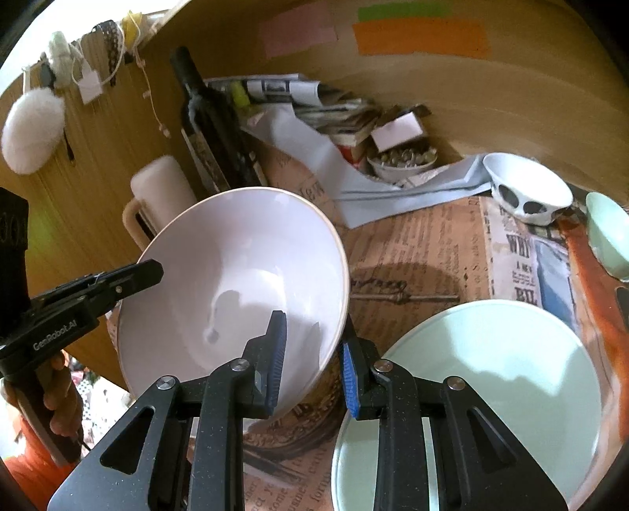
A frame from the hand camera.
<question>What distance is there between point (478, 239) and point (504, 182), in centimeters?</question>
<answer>8.1 centimeters.</answer>
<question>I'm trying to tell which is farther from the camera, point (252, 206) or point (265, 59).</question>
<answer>Point (265, 59).</answer>
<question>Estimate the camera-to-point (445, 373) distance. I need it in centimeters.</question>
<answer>12.9 centimeters.</answer>
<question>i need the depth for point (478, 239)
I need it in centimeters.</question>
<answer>22.1 centimeters.</answer>
